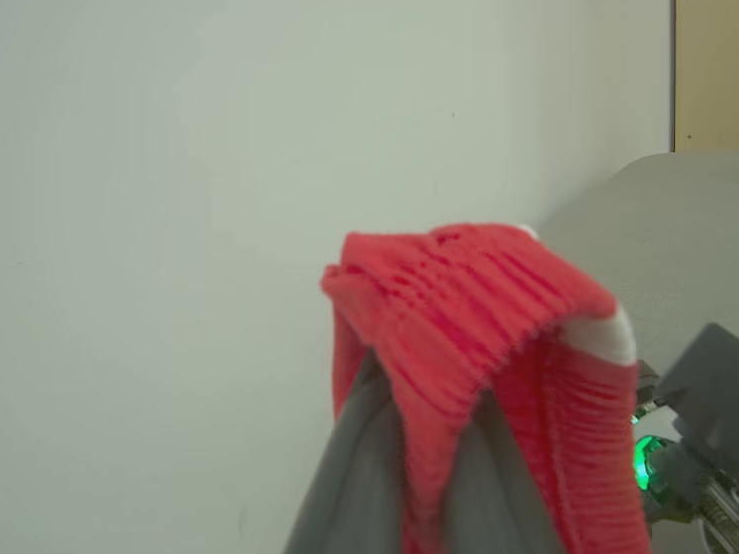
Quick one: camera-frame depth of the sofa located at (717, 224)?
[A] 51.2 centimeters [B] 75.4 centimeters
[B]
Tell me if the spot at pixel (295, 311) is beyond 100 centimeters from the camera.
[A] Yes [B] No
[B]
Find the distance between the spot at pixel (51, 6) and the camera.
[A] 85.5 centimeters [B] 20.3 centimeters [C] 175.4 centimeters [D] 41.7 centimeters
[D]
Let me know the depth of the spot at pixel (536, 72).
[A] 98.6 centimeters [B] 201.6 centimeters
[A]
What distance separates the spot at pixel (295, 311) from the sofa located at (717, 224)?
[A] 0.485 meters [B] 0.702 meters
[B]
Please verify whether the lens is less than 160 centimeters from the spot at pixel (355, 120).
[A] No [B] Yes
[B]
